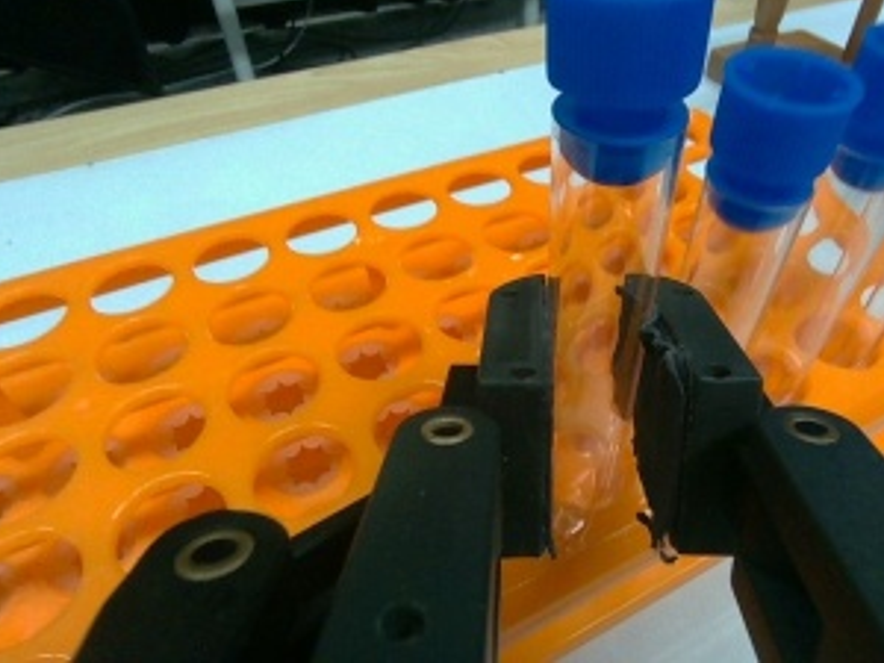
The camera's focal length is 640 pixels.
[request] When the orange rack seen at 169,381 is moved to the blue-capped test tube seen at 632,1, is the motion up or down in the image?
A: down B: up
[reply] B: up
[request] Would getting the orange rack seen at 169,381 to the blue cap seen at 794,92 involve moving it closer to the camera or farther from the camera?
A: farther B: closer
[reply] B: closer
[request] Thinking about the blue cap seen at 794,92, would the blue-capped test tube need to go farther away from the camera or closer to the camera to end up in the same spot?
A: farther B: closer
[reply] A: farther
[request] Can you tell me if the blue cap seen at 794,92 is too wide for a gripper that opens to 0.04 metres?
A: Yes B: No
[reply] B: No
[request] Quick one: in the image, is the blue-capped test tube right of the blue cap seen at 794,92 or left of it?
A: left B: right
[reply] A: left
